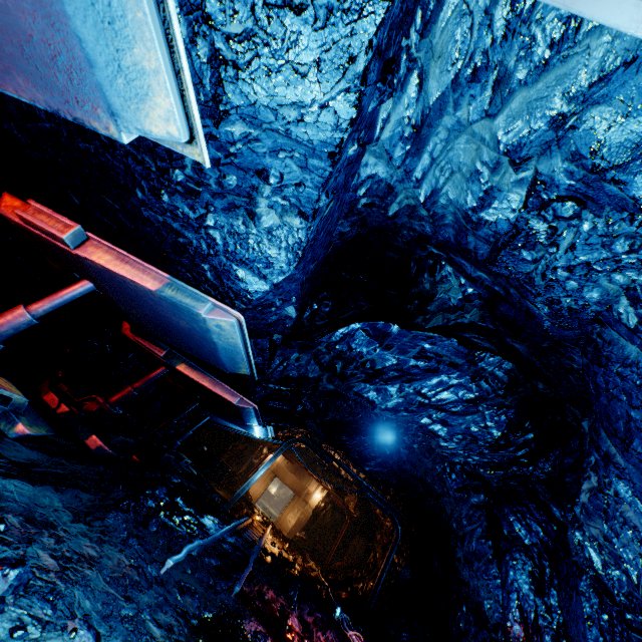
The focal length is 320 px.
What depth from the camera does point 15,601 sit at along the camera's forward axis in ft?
6.16

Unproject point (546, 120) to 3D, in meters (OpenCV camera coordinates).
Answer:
(1.38, -1.23, 1.97)

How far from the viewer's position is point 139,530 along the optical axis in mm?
4070

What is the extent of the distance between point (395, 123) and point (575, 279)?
1901 mm

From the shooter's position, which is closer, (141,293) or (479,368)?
(141,293)

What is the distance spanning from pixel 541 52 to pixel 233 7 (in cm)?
163

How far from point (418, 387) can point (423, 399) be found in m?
0.19

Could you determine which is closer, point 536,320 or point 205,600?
point 536,320

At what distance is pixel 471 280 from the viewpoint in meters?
3.88

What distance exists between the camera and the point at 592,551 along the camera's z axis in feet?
10.4

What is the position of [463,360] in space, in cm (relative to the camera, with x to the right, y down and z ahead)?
(204, 57, 459)

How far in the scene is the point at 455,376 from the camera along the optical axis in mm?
4543

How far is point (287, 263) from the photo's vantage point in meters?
2.80

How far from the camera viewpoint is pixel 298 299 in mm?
3615

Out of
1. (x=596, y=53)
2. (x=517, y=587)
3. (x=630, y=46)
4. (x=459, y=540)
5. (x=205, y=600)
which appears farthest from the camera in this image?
(x=459, y=540)

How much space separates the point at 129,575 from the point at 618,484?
4.38 m

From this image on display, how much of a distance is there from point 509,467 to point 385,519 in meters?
9.05

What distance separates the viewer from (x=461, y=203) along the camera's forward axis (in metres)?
2.93

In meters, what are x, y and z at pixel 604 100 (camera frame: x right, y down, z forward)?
(1.54, -1.20, 1.75)

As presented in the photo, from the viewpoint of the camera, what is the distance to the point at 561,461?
470 cm

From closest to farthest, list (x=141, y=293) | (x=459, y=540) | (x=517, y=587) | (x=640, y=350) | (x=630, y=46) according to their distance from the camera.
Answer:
(x=630, y=46), (x=640, y=350), (x=141, y=293), (x=517, y=587), (x=459, y=540)

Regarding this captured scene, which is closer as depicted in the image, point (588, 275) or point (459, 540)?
point (588, 275)

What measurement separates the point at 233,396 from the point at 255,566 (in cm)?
414
